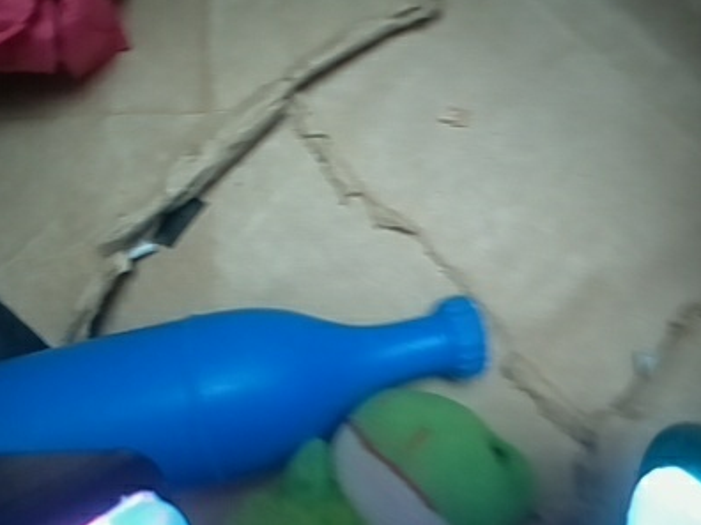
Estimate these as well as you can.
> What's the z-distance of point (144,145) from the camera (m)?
0.138 m.
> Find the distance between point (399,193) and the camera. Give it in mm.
135 mm.
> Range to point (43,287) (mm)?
136 mm.
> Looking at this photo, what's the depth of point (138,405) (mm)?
106 mm.
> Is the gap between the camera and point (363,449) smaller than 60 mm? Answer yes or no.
No.
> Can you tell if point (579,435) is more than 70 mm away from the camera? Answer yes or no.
Yes.
